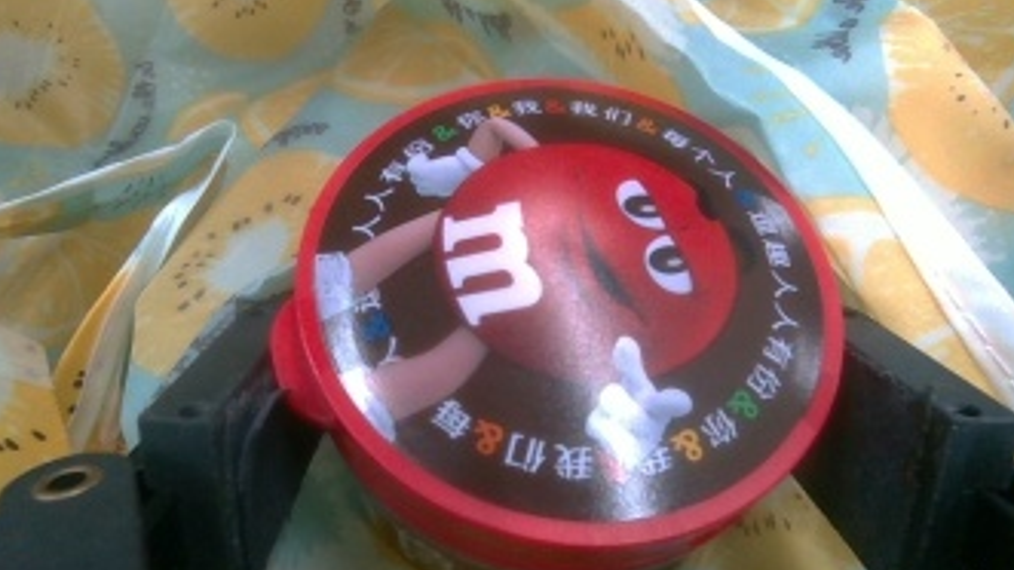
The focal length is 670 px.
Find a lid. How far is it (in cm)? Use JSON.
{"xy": [559, 341], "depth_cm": 6.3}
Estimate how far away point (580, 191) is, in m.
0.07
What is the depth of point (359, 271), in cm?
6.7
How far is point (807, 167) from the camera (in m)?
0.09
